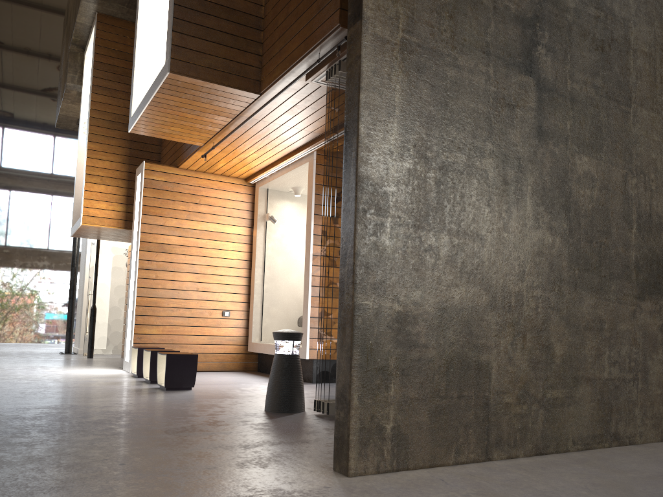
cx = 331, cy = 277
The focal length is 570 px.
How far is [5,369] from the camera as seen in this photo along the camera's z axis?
7.94 metres

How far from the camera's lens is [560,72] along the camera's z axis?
147 inches

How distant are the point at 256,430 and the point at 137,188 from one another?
5.84 m

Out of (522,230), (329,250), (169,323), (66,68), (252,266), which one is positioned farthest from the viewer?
(66,68)

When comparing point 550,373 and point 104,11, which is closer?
point 550,373

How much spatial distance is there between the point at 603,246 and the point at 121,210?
767 centimetres

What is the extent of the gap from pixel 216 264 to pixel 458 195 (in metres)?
6.18

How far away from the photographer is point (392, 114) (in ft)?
9.97

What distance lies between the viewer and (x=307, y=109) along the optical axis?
617 centimetres

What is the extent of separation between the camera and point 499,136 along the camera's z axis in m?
3.42

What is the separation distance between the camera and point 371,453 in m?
2.84

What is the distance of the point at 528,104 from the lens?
11.7ft

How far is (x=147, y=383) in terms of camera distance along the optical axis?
22.3ft

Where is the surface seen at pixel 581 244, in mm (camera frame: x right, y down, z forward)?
(1624, -210, 3731)

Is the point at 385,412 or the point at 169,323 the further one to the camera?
the point at 169,323

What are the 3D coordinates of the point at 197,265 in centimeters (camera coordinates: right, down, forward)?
(-205, -19, 875)

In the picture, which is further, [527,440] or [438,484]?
[527,440]

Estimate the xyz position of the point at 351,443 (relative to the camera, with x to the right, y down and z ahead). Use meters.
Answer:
(0.10, 0.81, 2.79)

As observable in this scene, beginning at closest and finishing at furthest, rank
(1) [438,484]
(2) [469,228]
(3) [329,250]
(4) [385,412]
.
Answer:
(1) [438,484] → (4) [385,412] → (2) [469,228] → (3) [329,250]

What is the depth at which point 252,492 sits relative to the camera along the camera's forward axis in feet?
8.08

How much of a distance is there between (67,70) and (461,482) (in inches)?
426

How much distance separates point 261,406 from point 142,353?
2.92m

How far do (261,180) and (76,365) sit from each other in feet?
13.7
